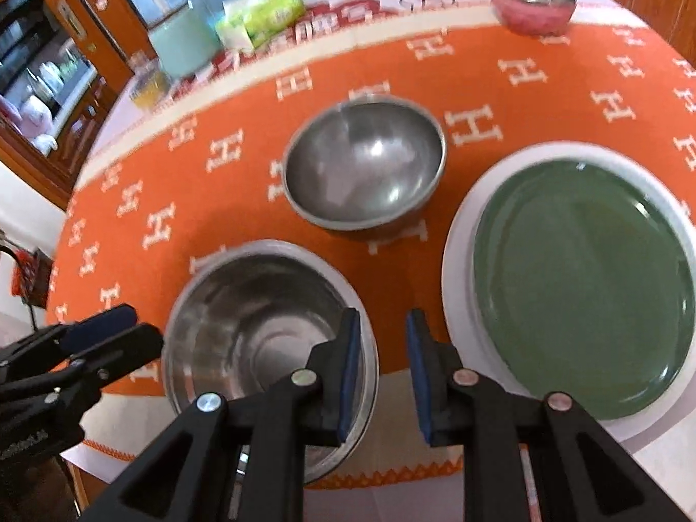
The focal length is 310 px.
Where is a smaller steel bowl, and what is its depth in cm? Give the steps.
Pixel: (363, 164)
Edges: (291, 203), (438, 124)
Apparent span = √((438 − 291)² + (203 − 124)²) = 167 px
Physical span ≈ 10.9 cm
Depth = focal length × physical span / apparent span = 310 × 10.9 / 167 = 20.2 cm
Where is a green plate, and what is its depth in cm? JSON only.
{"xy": [586, 287], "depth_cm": 16.3}
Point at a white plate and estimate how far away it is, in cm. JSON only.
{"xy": [458, 293], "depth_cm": 18.4}
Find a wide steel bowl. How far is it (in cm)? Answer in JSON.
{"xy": [263, 339], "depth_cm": 20.4}
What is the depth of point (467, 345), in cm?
17.0
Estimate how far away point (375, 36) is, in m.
0.359
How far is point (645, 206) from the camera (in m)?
0.172
